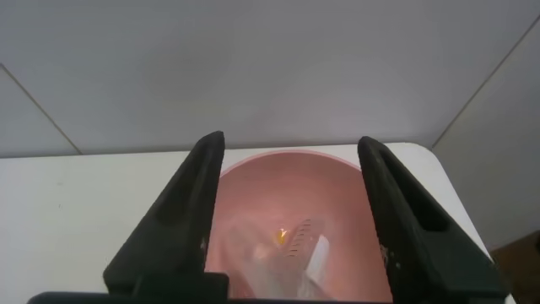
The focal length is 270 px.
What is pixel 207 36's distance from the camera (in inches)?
7.64

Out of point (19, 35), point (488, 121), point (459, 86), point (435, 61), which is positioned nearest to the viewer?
point (19, 35)

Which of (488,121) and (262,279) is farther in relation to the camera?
(488,121)

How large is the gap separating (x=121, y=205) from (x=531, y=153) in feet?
1.571

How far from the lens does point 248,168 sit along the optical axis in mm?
199

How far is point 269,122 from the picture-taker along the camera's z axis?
0.886 ft

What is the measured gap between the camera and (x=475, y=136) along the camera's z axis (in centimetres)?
30.6

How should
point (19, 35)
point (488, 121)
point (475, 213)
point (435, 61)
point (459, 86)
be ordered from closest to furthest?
point (19, 35) → point (435, 61) → point (459, 86) → point (488, 121) → point (475, 213)

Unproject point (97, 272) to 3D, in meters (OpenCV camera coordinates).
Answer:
(-0.138, 0.095, 0.219)

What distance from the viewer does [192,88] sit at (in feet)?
0.755

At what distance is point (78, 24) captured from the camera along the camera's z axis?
181mm

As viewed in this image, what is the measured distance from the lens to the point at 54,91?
0.736 ft

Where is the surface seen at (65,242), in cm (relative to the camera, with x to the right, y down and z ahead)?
(-17.3, 7.5, 23.2)

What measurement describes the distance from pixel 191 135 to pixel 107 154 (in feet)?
0.309

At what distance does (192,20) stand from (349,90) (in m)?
0.141

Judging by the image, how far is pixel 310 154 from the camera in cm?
20.2

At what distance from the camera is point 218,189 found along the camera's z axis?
18.9 cm

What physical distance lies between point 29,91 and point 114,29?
10.3 cm

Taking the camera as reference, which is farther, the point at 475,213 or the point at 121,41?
the point at 475,213

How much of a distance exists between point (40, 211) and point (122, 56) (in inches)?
6.55

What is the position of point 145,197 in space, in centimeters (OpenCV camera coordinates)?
(-11.6, 4.0, 25.9)

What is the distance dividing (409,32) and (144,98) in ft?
0.716

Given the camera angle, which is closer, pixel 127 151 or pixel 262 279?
pixel 262 279
